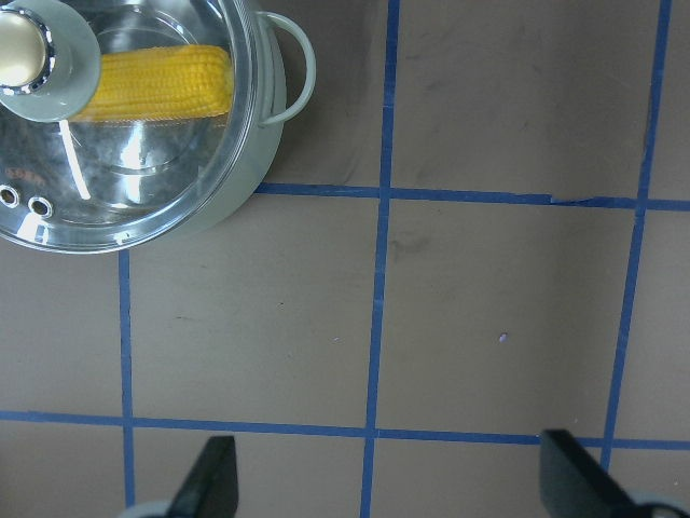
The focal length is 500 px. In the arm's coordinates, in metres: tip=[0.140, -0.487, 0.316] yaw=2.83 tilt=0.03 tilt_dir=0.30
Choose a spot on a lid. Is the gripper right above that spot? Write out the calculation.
Lid: pixel (90, 188)
Going straight down, the gripper lands at: (368, 284)
Offset right in the image ~ -0.217 m
Offset up in the image ~ 0.091 m
Image right, in the arm's axes = (cos(yaw), sin(yaw)) = (cos(2.83), sin(2.83)) = (-0.952, 0.307)
Image up, in the arm's axes = (-sin(yaw), cos(yaw)) = (-0.307, -0.952)
Move = offset right * image right + offset up * image up = -0.217 * (-0.952, 0.307) + 0.091 * (-0.307, -0.952) = (0.179, -0.153) m
Goal = tip + move = (0.140, -0.487) + (0.179, -0.153) = (0.319, -0.640) m
Distance to move = sqrt(0.179**2 + (-0.153)**2) = 0.235 m
Lined up (within 0.02 m)? 0.235 >= 0.02, so no
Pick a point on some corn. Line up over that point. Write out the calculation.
Corn: pixel (166, 83)
Going straight down, the gripper lands at: (368, 284)
Offset right in the image ~ -0.145 m
Offset up in the image ~ 0.162 m
Image right, in the arm's axes = (cos(yaw), sin(yaw)) = (cos(2.83), sin(2.83)) = (-0.952, 0.307)
Image up, in the arm's axes = (-sin(yaw), cos(yaw)) = (-0.307, -0.952)
Move = offset right * image right + offset up * image up = -0.145 * (-0.952, 0.307) + 0.162 * (-0.307, -0.952) = (0.088, -0.199) m
Goal = tip + move = (0.140, -0.487) + (0.088, -0.199) = (0.228, -0.686) m
Distance to move = sqrt(0.088**2 + (-0.199)**2) = 0.218 m
Already lined up (within 0.02 m)? 0.218 >= 0.02, so no
